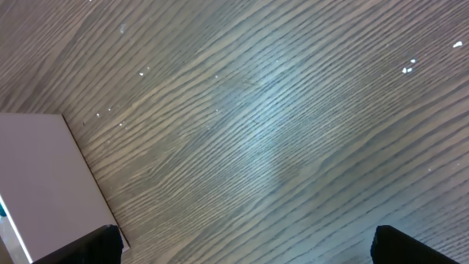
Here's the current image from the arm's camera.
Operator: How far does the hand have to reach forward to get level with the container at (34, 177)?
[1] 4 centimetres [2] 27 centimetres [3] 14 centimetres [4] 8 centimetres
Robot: 3
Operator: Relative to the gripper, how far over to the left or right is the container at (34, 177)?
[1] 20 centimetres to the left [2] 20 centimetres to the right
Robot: 1
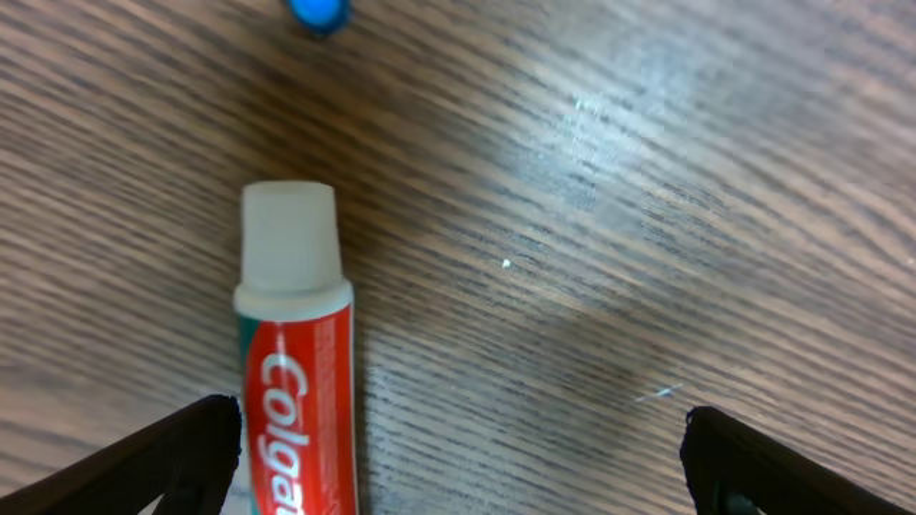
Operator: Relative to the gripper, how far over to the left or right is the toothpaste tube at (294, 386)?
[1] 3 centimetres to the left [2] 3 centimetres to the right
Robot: 1
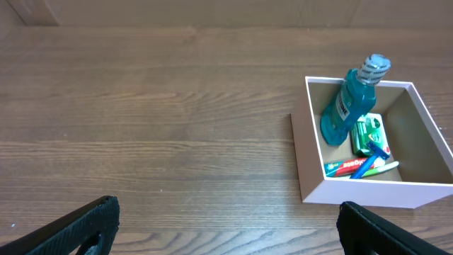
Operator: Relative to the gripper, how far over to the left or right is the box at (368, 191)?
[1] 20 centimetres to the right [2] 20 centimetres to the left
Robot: 1
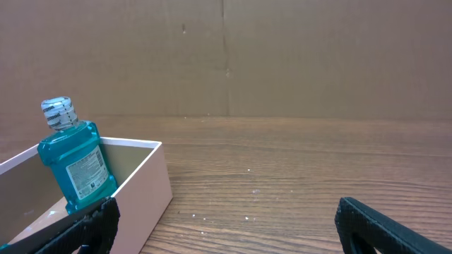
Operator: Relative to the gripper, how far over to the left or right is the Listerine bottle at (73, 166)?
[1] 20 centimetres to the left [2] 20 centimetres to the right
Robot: 1
